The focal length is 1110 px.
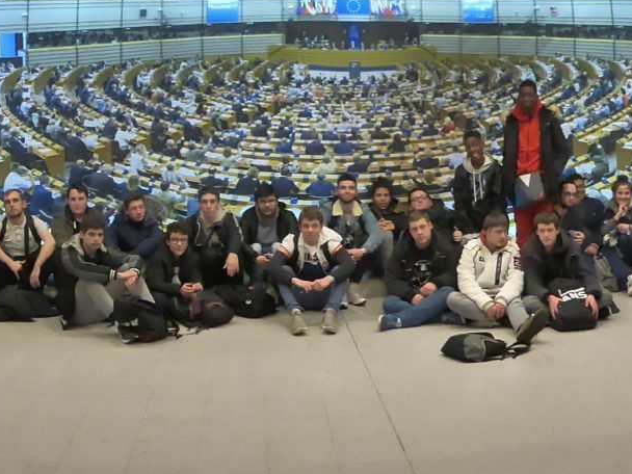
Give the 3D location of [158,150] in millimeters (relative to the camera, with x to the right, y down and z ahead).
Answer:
(-1495, -824, 10410)

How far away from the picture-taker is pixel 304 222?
26.6 ft

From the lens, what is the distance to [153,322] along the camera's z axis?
7.48 meters

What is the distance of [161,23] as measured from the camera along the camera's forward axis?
34.0ft

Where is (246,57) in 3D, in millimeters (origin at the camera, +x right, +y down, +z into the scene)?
(-667, -1735, 10625)

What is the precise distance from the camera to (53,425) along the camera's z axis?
5613 millimetres

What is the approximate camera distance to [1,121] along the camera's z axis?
10082mm

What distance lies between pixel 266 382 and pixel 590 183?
5.72m

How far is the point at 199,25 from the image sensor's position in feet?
34.3

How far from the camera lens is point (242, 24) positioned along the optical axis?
10.6 metres

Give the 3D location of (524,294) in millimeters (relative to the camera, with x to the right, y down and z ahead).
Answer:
(1431, 395, 7769)

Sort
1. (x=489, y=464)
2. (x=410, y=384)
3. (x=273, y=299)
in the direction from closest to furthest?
(x=489, y=464)
(x=410, y=384)
(x=273, y=299)

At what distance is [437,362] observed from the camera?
6.90 metres

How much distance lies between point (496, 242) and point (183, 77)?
13.4 feet

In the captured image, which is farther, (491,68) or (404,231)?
(491,68)

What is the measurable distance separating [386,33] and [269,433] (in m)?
6.12

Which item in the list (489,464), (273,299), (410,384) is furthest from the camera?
(273,299)

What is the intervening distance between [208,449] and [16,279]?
3.66m

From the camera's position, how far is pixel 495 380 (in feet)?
21.1

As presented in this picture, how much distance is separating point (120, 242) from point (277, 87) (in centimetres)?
306

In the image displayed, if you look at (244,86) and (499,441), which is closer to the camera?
(499,441)

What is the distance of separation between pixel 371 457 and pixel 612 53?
7347mm

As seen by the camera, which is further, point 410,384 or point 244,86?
point 244,86
